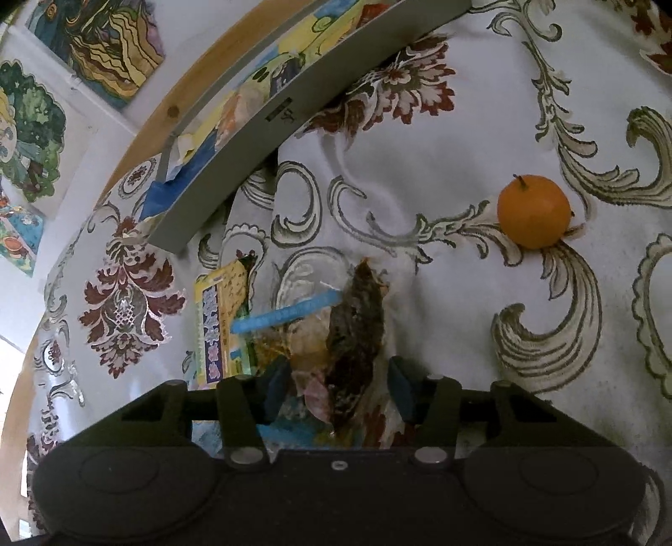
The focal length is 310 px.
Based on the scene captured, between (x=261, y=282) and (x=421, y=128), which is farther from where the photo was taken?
(x=261, y=282)

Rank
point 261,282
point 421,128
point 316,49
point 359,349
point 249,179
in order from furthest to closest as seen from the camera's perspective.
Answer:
point 316,49 > point 249,179 > point 261,282 > point 421,128 > point 359,349

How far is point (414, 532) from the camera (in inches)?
1.43

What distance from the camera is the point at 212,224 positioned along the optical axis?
28.0cm

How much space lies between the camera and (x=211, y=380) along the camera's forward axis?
0.640ft

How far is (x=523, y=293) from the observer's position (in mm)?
121

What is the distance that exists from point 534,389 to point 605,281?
5.2 cm

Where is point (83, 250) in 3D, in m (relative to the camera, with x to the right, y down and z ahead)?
(-0.351, -0.054, 0.322)

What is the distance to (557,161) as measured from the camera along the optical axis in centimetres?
13.2

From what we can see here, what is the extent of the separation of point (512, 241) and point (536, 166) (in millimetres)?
52

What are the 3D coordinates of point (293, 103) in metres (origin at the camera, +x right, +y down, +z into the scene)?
(-0.033, -0.134, 0.196)

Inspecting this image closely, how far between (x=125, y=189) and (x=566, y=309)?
0.481m

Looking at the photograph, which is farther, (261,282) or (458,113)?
(261,282)

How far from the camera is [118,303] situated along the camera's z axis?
0.958 ft

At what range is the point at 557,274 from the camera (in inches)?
4.44

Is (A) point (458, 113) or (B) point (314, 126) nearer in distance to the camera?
(A) point (458, 113)

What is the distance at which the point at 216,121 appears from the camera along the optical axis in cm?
35.7

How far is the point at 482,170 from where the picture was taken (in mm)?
156

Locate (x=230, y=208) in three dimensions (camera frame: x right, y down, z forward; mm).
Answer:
(-100, -75, 270)

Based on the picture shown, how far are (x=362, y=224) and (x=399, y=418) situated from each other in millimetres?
110

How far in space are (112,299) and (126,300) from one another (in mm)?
29

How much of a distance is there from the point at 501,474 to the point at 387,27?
251 millimetres

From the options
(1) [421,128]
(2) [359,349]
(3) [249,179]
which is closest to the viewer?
(2) [359,349]
